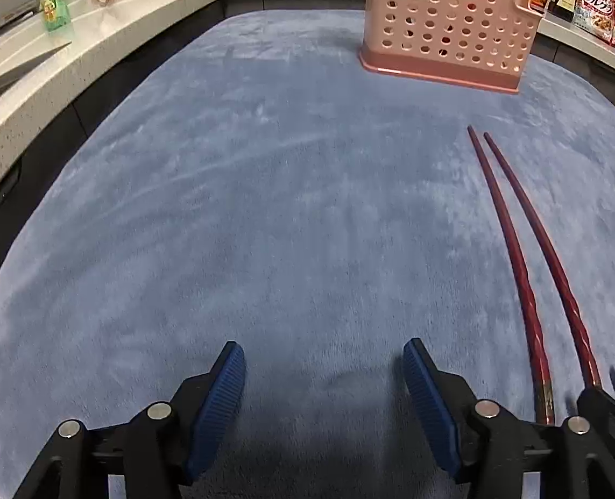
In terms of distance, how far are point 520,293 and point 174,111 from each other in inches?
11.19

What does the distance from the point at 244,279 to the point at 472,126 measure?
0.22 m

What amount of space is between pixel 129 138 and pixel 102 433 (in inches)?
9.02

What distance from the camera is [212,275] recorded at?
154mm

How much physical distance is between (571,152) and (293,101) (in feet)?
0.86

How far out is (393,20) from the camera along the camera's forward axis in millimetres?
247

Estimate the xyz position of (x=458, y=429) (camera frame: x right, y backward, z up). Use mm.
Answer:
(37, -67, -44)

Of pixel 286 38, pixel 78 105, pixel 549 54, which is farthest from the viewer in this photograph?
pixel 549 54

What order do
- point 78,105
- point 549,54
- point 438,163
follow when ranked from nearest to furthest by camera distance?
point 438,163 → point 78,105 → point 549,54

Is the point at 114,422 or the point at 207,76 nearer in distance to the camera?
the point at 114,422

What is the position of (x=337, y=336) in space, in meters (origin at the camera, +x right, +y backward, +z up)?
(0.013, -0.136, -0.037)

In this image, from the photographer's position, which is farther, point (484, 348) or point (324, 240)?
point (324, 240)

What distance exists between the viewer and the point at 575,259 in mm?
158

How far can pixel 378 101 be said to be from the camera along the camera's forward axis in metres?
0.25

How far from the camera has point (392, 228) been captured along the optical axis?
170 mm

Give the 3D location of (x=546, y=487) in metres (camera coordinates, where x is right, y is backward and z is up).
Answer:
(0.059, -0.049, -0.059)

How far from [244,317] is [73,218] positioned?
0.14 meters

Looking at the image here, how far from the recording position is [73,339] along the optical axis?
5.20 inches

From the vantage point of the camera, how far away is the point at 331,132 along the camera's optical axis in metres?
0.22

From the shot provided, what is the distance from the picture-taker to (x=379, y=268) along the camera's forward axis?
0.15 m

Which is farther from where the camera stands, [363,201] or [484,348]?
[363,201]

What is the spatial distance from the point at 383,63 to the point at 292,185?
0.19 metres

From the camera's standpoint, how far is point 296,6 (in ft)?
1.92
